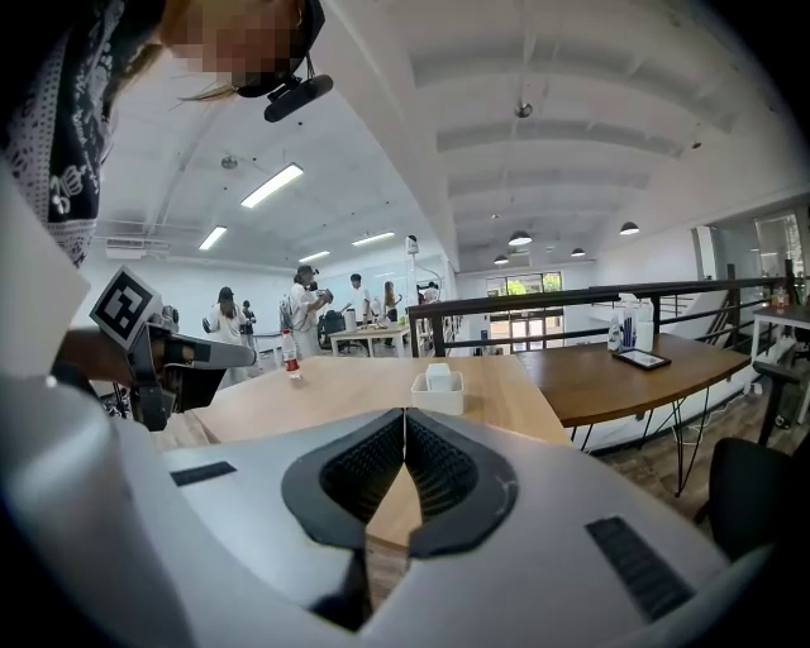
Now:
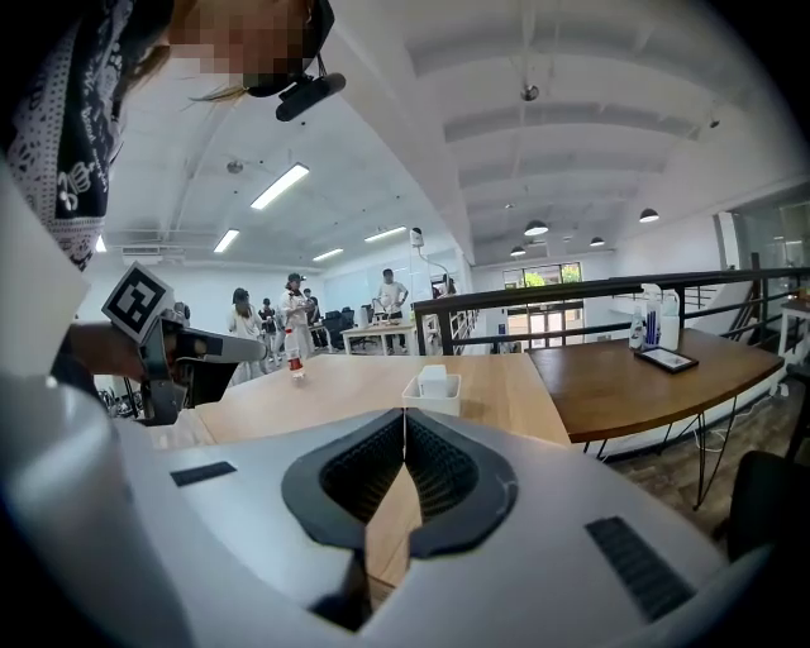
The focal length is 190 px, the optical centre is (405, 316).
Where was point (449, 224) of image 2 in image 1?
[437, 231]
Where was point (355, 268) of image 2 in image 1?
[340, 271]
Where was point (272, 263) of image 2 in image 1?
[258, 263]
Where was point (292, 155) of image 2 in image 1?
[287, 154]
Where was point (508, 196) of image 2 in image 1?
[494, 207]
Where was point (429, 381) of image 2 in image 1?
[436, 377]
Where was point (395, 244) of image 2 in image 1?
[383, 249]
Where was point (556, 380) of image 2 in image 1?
[539, 377]
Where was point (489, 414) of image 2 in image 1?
[489, 407]
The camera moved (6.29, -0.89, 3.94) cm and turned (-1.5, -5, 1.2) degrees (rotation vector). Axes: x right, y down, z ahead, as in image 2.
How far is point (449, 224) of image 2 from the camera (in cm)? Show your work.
In image 1: (437, 231)
Lens distortion: small
With the camera's turn undone = (437, 231) rotated by (1.5, 5, -1.2) degrees = (453, 222)
Disparity in x = 453 - 449 = 4 px, too small to triangulate
Estimated depth ≈ 288.1 cm
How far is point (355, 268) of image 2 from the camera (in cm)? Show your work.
In image 1: (340, 271)
Lens distortion: small
With the camera's turn undone = (340, 271) rotated by (1.5, 5, -1.2) degrees = (357, 268)
Disparity in x = 357 - 355 = 2 px, too small to triangulate
Estimated depth ≈ 599.4 cm
